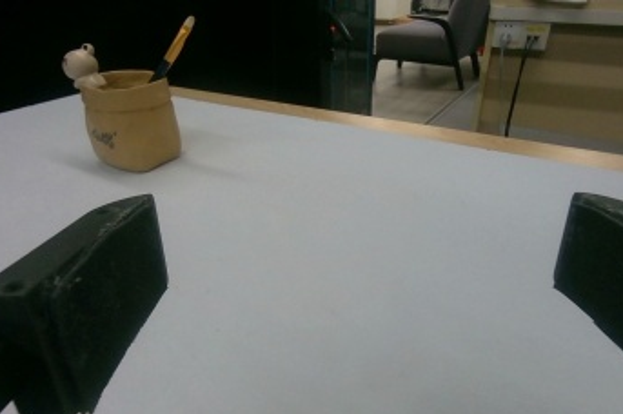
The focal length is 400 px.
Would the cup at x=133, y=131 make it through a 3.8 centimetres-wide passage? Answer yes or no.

No

